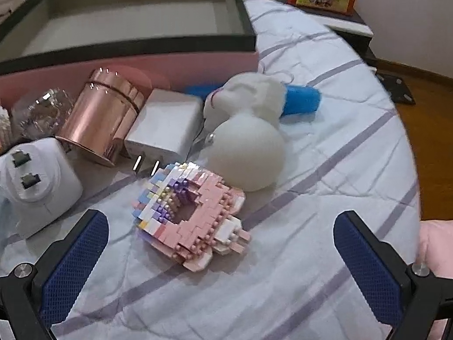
Reading the scene right to left like a line of text, which comes first, the white plug adapter or the white charger?
A) the white plug adapter
B) the white charger
B
If the camera moved only as far as the white plug adapter is away, would it still fall short of the blue cylinder at (300, 99)?
A) no
B) yes
B
Leave the leftmost of the two items and take the other. Which one gets taken, the white charger or the white plug adapter?
A) the white charger
B) the white plug adapter
A
Does a tool sliding straight from the blue cylinder at (300, 99) to the pink brick model move toward the image's right edge?
A) yes
B) no
B
